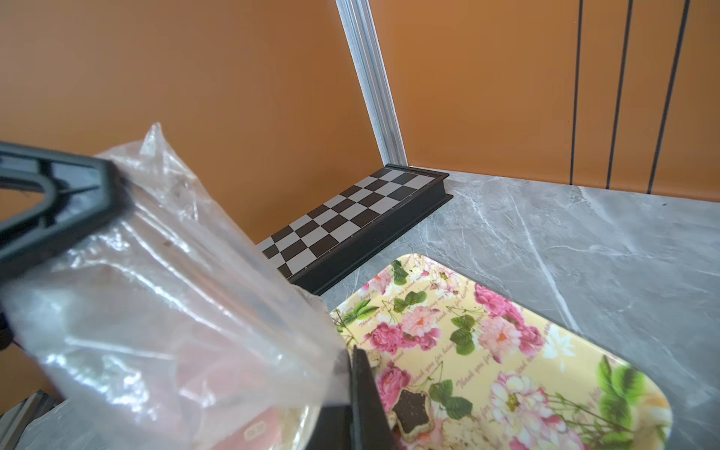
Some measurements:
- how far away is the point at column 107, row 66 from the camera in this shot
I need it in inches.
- 13.5 in
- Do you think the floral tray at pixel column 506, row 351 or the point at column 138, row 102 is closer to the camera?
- the floral tray at pixel column 506, row 351
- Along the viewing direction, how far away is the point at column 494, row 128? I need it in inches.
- 15.6 in
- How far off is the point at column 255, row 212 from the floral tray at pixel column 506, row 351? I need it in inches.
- 17.1 in
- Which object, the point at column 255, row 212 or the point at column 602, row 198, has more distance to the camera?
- the point at column 255, row 212
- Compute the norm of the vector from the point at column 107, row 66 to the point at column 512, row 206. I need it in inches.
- 22.6 in
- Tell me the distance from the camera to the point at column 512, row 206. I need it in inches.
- 13.0 in
